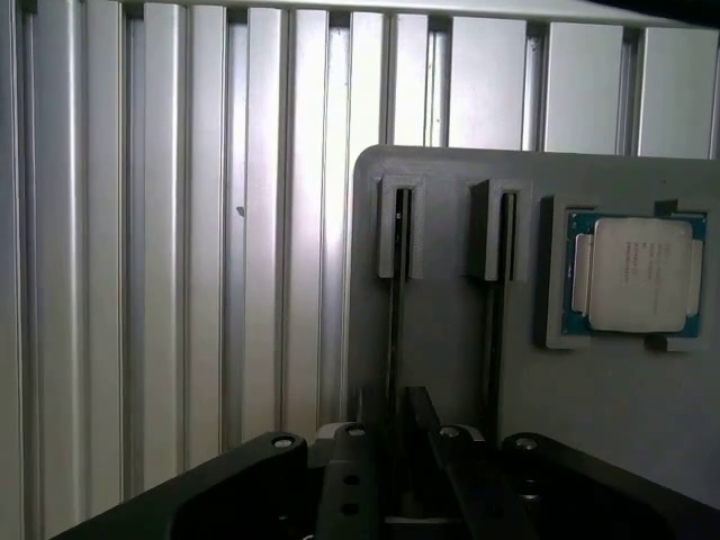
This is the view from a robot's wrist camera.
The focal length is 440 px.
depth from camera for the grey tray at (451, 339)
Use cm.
17.4 cm or so.
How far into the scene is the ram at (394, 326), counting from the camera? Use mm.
The camera is 171 mm from the ram at (394, 326).
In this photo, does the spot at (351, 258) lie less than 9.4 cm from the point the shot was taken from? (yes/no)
No.
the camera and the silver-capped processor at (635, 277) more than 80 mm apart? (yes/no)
Yes.
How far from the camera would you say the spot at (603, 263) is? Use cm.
It's about 16.1 cm away.
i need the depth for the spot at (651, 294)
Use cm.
About 16.3 cm from the camera.
